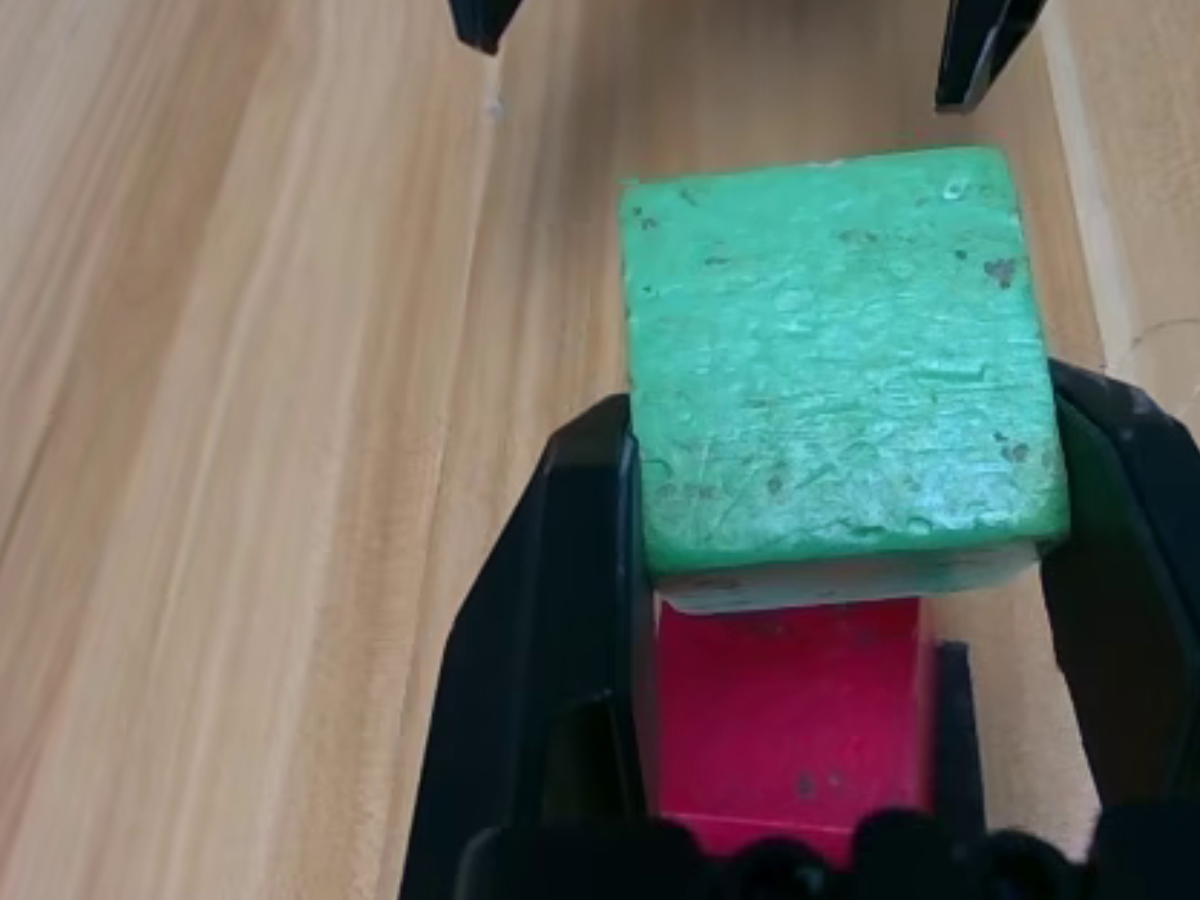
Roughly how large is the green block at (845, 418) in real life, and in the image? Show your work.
Real span ≈ 4.4 cm
Edge pixels: (819, 166), (864, 597)
Span in the image = √((864 − 819)² + (597 − 166)²) = 433 px
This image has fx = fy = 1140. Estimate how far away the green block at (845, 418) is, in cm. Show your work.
Depth = focal length × real span ÷ span in the image = 1140 × 4.4 ÷ 433 = 11.6 cm
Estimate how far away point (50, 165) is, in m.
0.33
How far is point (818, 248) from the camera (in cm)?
11.0
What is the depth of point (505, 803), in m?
0.07
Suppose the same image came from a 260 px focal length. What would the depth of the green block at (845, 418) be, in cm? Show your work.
Depth = focal length × real span ÷ span in the image = 260 × 4.4 ÷ 433 = 2.6 cm
